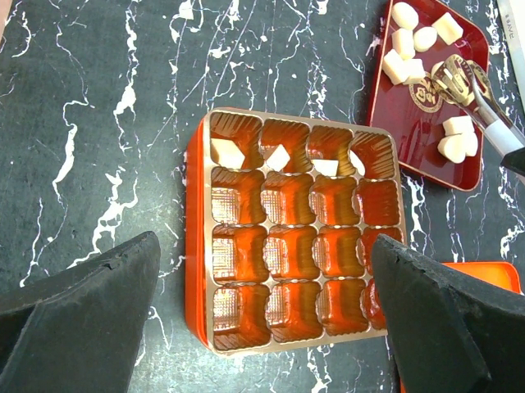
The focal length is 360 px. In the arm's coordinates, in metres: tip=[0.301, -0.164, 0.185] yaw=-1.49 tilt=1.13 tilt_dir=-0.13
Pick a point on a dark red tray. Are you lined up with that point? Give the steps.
Dark red tray: at (413, 123)
Spot straight below the gripper: (205, 255)
Gap right in the picture ≈ 0.257 m
Gap up in the picture ≈ 0.166 m
Picture right, in the arm's axes = (cos(yaw), sin(yaw)) = (cos(-1.49), sin(-1.49)) = (0.081, -0.997)
Picture up, in the arm's axes = (-sin(yaw), cos(yaw)) = (0.997, 0.081)
Move = gap right × picture right + gap up × picture up = 0.257 × (0.081, -0.997) + 0.166 × (0.997, 0.081) = (0.186, -0.243) m
New position = tip + move = (0.301, -0.164) + (0.186, -0.243) = (0.487, -0.407) m
Distance to move = √(0.186² + (-0.243)²) = 0.306 m
Lined up (within 0.02 m)? 0.306 ≥ 0.02, so no
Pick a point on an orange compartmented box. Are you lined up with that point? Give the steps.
Orange compartmented box: at (308, 286)
Spot straight below the gripper: (205, 255)
Gap right in the picture ≈ 0.090 m
Gap up in the picture ≈ -0.021 m
Picture right, in the arm's axes = (cos(yaw), sin(yaw)) = (cos(-1.49), sin(-1.49)) = (0.081, -0.997)
Picture up, in the arm's axes = (-sin(yaw), cos(yaw)) = (0.997, 0.081)
Move = gap right × picture right + gap up × picture up = 0.090 × (0.081, -0.997) + (-0.021) × (0.997, 0.081) = (-0.014, -0.091) m
New position = tip + move = (0.301, -0.164) + (-0.014, -0.091) = (0.287, -0.255) m
Distance to move = √((-0.014)² + (-0.091)²) = 0.092 m
Lined up (within 0.02 m)? 0.092 ≥ 0.02, so no
